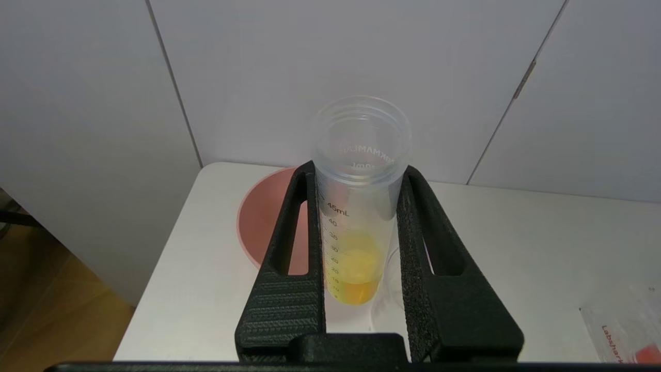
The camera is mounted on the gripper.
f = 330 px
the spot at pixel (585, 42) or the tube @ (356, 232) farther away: The spot at pixel (585, 42).
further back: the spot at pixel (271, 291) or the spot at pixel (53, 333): The spot at pixel (53, 333).
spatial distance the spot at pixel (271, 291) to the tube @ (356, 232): 5.3 cm.
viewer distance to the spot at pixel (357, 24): 33.1 cm.
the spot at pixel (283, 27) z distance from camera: 33.8 cm.
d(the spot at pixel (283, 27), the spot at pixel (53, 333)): 127.7 cm.
